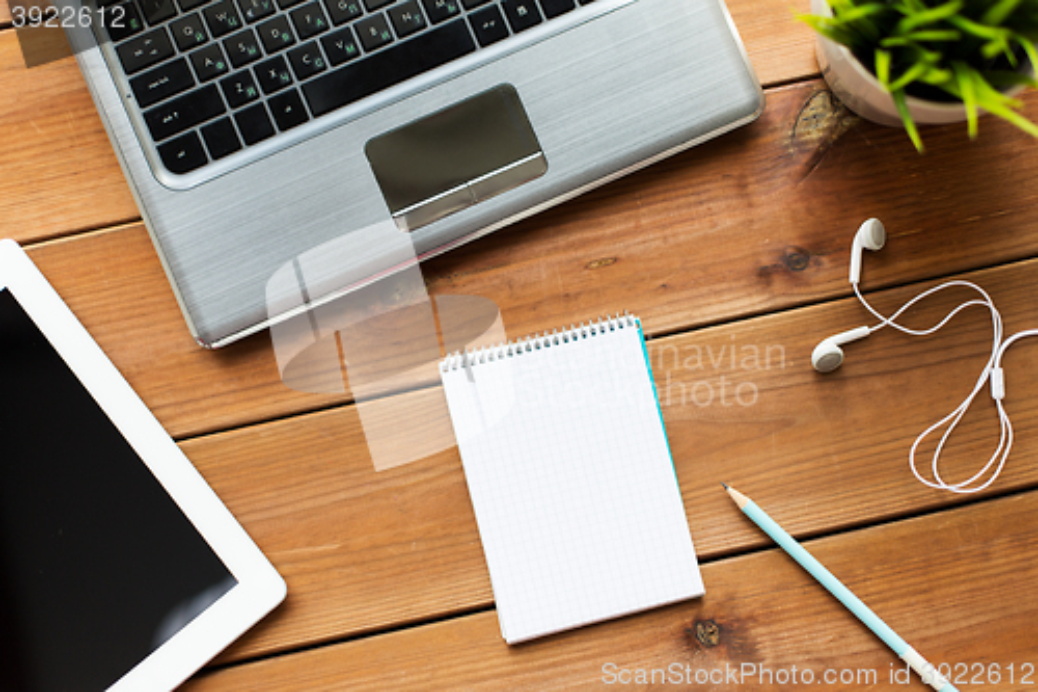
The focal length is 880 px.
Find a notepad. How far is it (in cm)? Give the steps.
Location: (569, 478)
Endpoints: (536, 337), (603, 616)
Apparent span = √((603 − 536)² + (616 − 337)²) = 287 px
Real span ≈ 14.9 cm
Depth = focal length × real span / apparent span = 880 × 14.9 / 287 = 45.7 cm
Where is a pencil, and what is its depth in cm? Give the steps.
Location: (841, 593)
Endpoints: (723, 485), (955, 690)
Apparent span = √((955 − 723)² + (690 − 485)²) = 310 px
Real span ≈ 15.8 cm
Depth = focal length × real span / apparent span = 880 × 15.8 / 310 = 44.9 cm
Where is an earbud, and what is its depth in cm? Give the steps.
Location: (866, 240)
Endpoints: (852, 281), (877, 219)
Apparent span = √((877 − 852)² + (281 − 219)²) = 67 px
Real span ≈ 3.5 cm
Depth = focal length × real span / apparent span = 880 × 3.5 / 67 = 46.0 cm
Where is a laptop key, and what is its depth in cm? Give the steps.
Location: (389, 67)
Endpoints: (308, 100), (470, 34)
Apparent span = √((470 − 308)² + (100 − 34)²) = 175 px
Real span ≈ 8.8 cm
Depth = focal length × real span / apparent span = 880 × 8.8 / 175 = 44.3 cm
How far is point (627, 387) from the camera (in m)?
0.46
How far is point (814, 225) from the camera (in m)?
0.47
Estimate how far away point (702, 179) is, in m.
0.47
